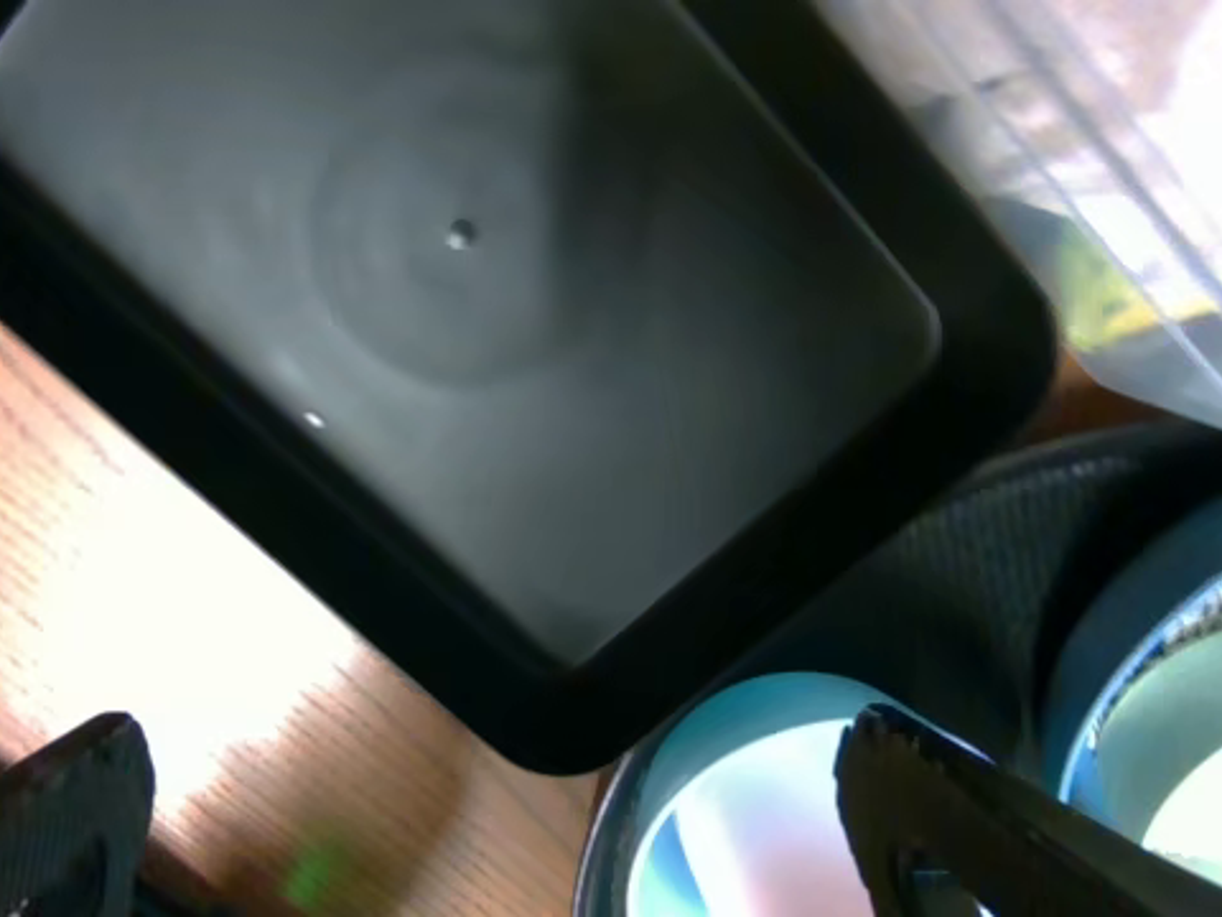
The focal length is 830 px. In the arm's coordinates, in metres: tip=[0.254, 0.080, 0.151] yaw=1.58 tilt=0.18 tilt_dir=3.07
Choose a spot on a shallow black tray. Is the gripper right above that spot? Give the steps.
Shallow black tray: at (561, 709)
Where the gripper would land: (488, 427)
Gap right in the picture ≈ 0.023 m
Gap up in the picture ≈ -0.089 m
Picture right, in the arm's axes = (cos(yaw), sin(yaw)) = (cos(1.58), sin(1.58)) = (-0.009, 1.000)
Picture up, in the arm's axes = (-sin(yaw), cos(yaw)) = (-1.000, -0.009)
Move = gap right × picture right + gap up × picture up = 0.023 × (-0.009, 1.000) + (-0.089) × (-1.000, -0.009) = (0.089, 0.024) m
Target = tip + move = (0.254, 0.080) + (0.089, 0.024) = (0.343, 0.104) m
Length of the move = √(0.089² + 0.024²) = 0.092 m
Lined up (within 0.02 m)? 0.092 ≥ 0.02, so no
